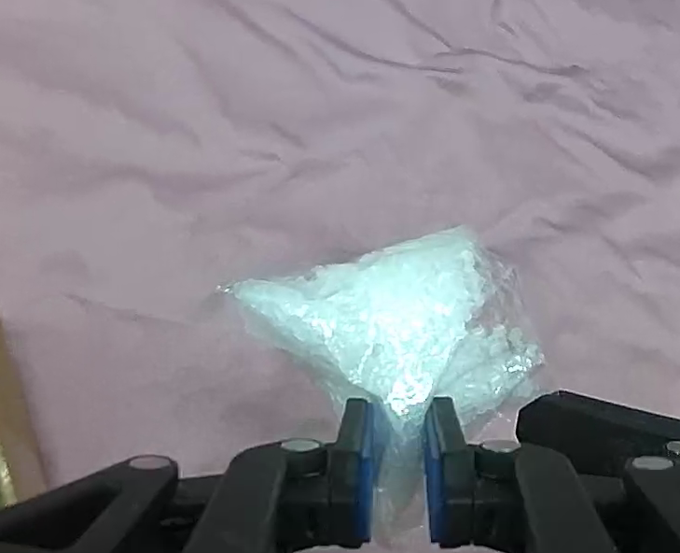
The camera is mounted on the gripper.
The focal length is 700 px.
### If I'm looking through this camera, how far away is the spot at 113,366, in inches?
11.7 inches.

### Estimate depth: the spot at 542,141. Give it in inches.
16.3 inches.

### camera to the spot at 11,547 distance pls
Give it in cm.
6.9 centimetres.

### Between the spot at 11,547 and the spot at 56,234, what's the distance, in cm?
26.9 centimetres.

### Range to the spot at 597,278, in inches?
14.7 inches.

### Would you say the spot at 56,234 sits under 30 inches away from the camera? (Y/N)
Y.

